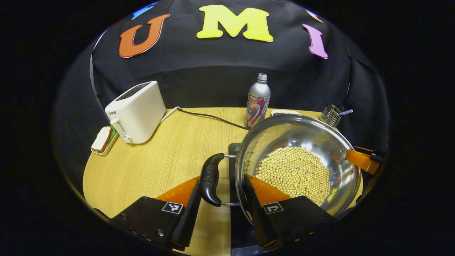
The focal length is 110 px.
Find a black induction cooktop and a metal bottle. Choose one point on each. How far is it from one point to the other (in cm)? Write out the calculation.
Black induction cooktop: at (233, 147), depth ≈ 29.2 cm
Metal bottle: at (257, 103), depth ≈ 27.7 cm
Difference across the image ≈ 14.3 cm
Depth difference = 29.2 − 27.7 = 1.5 cm
Straight-line distance = √(difference across the image² + depth difference²) = √(14.3² + 1.5²) = 14.4 cm
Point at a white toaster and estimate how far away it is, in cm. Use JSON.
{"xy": [136, 112], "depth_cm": 23.3}
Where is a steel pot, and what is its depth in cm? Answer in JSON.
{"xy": [305, 135], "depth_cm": 20.9}
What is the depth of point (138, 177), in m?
0.20
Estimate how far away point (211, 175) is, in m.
0.12
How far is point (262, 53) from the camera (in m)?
0.39
